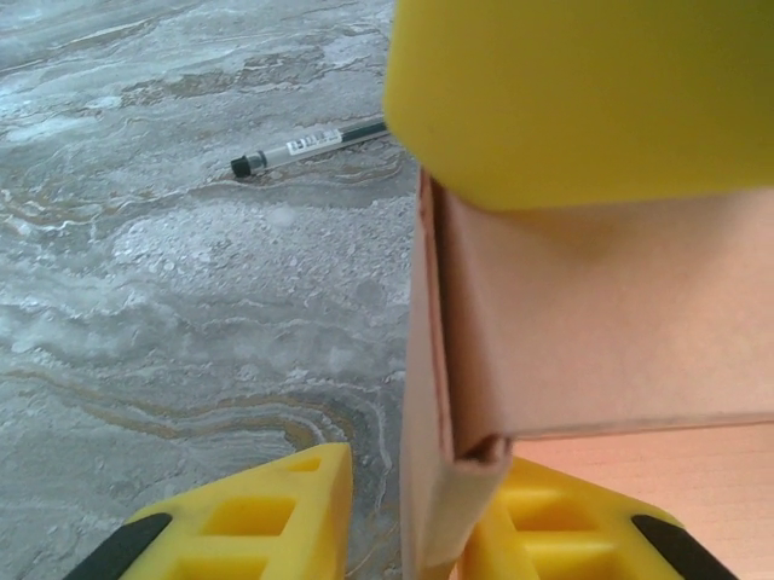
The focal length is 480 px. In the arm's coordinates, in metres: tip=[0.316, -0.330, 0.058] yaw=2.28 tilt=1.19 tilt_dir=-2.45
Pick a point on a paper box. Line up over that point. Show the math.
Paper box: pixel (565, 325)
Spot straight below the gripper: (399, 469)
Gap right in the picture ≈ 0.015 m
Gap up in the picture ≈ -0.007 m (measured in the arm's xy plane; from this camera angle, the point appears above the landing spot)
Picture right, in the arm's axes = (cos(yaw), sin(yaw)) = (cos(2.28), sin(2.28)) = (-0.651, 0.759)
Picture up, in the arm's axes = (-sin(yaw), cos(yaw)) = (-0.759, -0.651)
Move = gap right × picture right + gap up × picture up = 0.015 × (-0.651, 0.759) + (-0.007) × (-0.759, -0.651) = (-0.004, 0.016) m
New position = tip + move = (0.316, -0.330) + (-0.004, 0.016) = (0.312, -0.314) m
Distance to move = √((-0.004)² + 0.016²) = 0.016 m
Lined up already (within 0.02 m)? 0.016 < 0.02, so yes
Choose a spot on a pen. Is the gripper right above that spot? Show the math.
Pen: pixel (321, 141)
Spot straight below the gripper: (399, 469)
Gap right in the picture ≈ -0.036 m
Gap up in the picture ≈ 0.164 m
Picture right, in the arm's axes = (cos(yaw), sin(yaw)) = (cos(2.28), sin(2.28)) = (-0.651, 0.759)
Picture up, in the arm's axes = (-sin(yaw), cos(yaw)) = (-0.759, -0.651)
Move = gap right × picture right + gap up × picture up = -0.036 × (-0.651, 0.759) + 0.164 × (-0.759, -0.651) = (-0.101, -0.134) m
New position = tip + move = (0.316, -0.330) + (-0.101, -0.134) = (0.215, -0.464) m
Distance to move = √((-0.101)² + (-0.134)²) = 0.168 m
Lined up (within 0.02 m)? 0.168 ≥ 0.02, so no
